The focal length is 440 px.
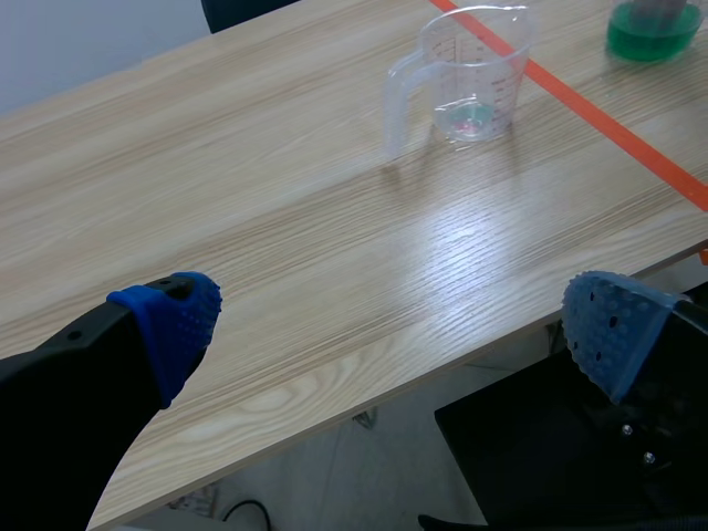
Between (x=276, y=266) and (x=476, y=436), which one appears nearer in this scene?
(x=276, y=266)

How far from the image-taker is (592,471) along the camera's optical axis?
1.427 feet

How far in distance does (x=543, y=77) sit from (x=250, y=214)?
0.322 meters

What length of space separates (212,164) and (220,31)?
30.7 cm

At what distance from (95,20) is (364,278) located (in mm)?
753

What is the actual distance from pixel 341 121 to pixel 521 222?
22.0 cm

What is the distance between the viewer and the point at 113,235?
0.416 m

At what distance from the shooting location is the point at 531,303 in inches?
11.87

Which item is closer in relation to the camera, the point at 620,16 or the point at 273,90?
the point at 620,16

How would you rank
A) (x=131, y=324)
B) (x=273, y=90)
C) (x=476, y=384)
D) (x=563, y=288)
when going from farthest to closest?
(x=476, y=384) > (x=273, y=90) > (x=563, y=288) > (x=131, y=324)

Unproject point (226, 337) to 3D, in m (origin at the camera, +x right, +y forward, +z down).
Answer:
(-0.100, 0.330, 0.049)

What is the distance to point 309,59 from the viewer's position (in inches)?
21.07

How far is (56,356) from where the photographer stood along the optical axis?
0.065m

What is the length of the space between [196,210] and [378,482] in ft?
2.379

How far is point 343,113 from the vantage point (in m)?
0.461

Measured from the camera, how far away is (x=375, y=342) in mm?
306

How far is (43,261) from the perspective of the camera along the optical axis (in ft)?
1.352

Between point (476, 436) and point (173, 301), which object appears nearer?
point (173, 301)

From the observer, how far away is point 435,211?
36.4cm

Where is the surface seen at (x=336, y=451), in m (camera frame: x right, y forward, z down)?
(-0.046, 0.955, 0.392)

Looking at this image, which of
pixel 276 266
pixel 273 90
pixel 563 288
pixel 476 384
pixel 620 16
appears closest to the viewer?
pixel 563 288

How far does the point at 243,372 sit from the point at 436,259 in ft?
0.544

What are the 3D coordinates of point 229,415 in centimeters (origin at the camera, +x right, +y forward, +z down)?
(-8.7, 29.4, 9.6)
